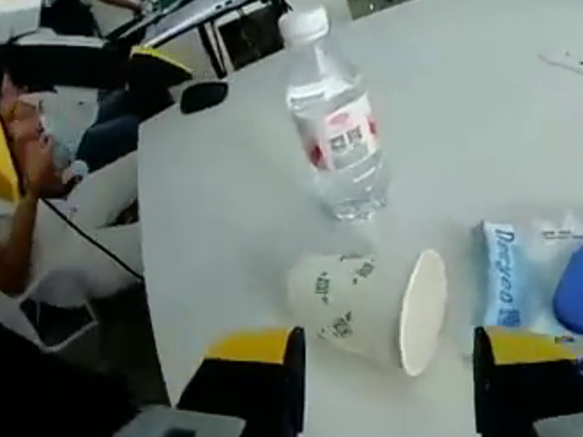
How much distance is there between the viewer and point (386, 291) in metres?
0.20

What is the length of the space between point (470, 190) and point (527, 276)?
11.1 centimetres

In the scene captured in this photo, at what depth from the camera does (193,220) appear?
423mm

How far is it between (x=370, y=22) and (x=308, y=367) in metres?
0.74

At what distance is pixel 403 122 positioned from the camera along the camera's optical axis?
418 mm

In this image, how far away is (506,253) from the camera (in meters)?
0.24

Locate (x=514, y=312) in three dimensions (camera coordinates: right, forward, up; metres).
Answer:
(0.141, 0.209, -0.067)

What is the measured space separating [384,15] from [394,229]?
670mm

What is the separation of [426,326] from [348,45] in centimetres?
60.5

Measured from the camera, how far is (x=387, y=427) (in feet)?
0.67

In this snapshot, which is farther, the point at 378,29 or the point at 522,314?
the point at 378,29

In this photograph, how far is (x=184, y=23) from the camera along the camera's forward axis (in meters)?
0.70

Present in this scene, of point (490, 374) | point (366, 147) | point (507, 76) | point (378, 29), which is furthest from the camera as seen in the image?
point (378, 29)

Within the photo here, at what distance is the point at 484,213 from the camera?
28.5 centimetres

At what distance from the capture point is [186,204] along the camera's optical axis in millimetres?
451

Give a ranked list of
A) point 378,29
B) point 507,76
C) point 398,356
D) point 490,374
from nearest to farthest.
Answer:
point 490,374 < point 398,356 < point 507,76 < point 378,29

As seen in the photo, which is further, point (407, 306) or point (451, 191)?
point (451, 191)

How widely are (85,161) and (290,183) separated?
4.295 feet

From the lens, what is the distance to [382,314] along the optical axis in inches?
7.90

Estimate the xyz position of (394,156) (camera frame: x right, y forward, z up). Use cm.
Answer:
(10.8, 38.0, 6.5)

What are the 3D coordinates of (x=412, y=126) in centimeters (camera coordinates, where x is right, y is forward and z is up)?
(13.9, 40.8, 10.6)

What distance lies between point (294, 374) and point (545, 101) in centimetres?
43.3

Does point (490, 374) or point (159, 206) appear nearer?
point (490, 374)
